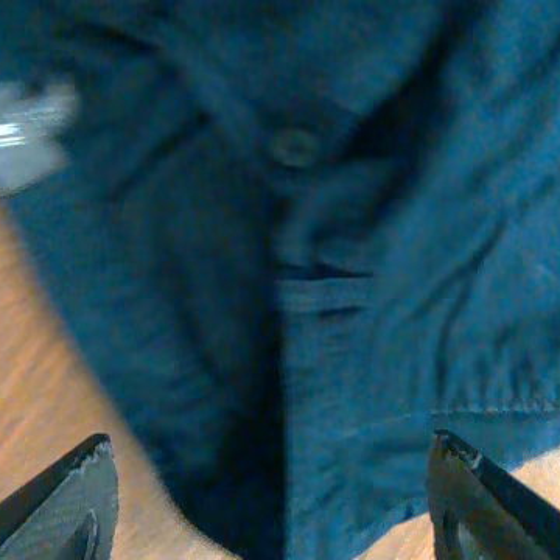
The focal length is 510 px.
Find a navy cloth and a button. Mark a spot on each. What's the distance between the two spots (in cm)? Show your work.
Navy cloth: at (400, 223), depth: about 21.7 cm
Button: at (296, 147), depth: about 21.9 cm
Gap across the image: about 5.6 cm
Depth gap = 21.9 - 21.7 = 0.2 cm
Distance = sqrt(gap across the image^2 + depth gap^2) = sqrt(5.6^2 + 0.2^2) = 5.6 cm
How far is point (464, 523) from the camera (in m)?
0.078
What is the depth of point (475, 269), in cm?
22.8
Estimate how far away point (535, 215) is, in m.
0.233
